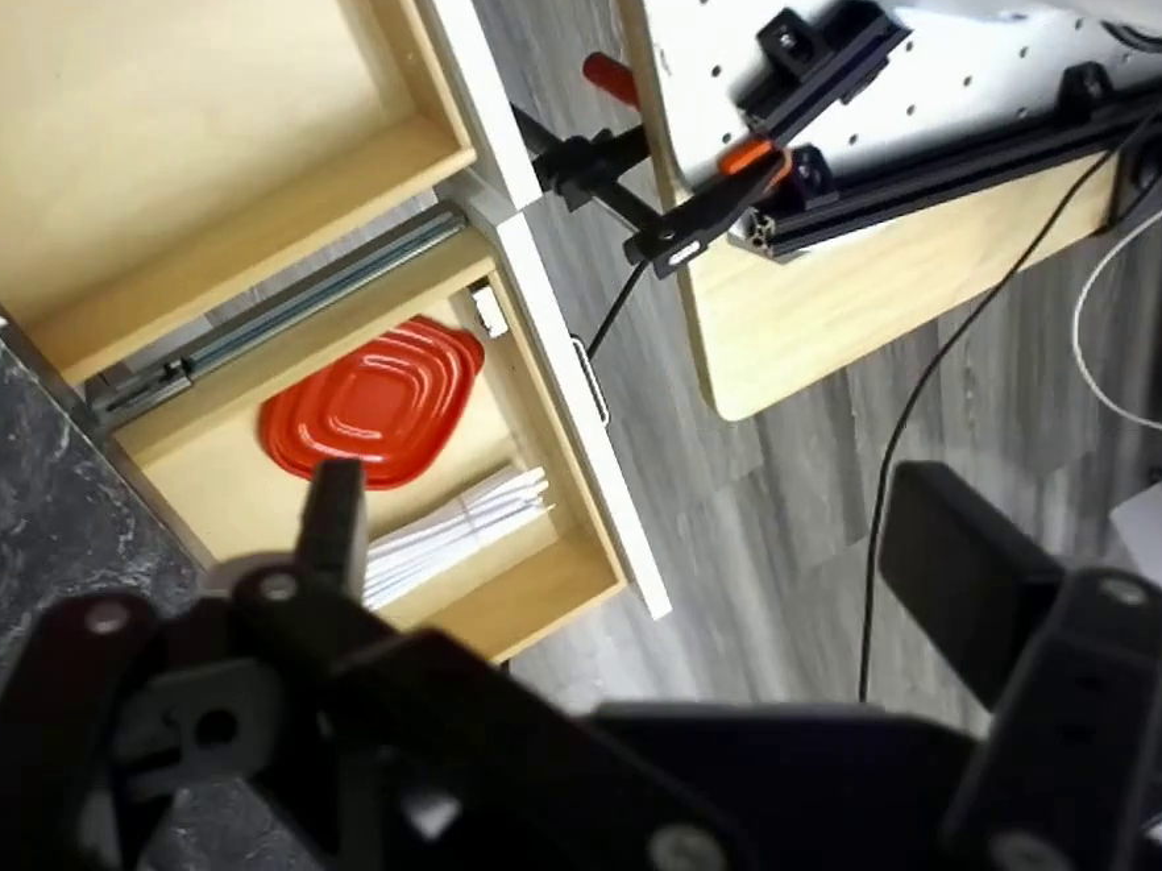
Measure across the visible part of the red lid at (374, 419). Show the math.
Physical span ≈ 17.9 cm
Edge pixels: (287, 470), (483, 357)
Span in the image = √((483 - 287)² + (470 - 357)²) = 226 px
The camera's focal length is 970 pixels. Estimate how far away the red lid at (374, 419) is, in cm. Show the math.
Distance = focal length · physical span / span in the image = 970 · 17.9 / 226 = 76.8 cm
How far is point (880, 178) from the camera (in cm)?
57.6
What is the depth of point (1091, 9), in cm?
36.5
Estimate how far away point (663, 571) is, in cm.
218.8
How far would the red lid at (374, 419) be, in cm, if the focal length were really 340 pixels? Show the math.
Distance = focal length · physical span / span in the image = 340 · 17.9 / 226 = 26.9 cm
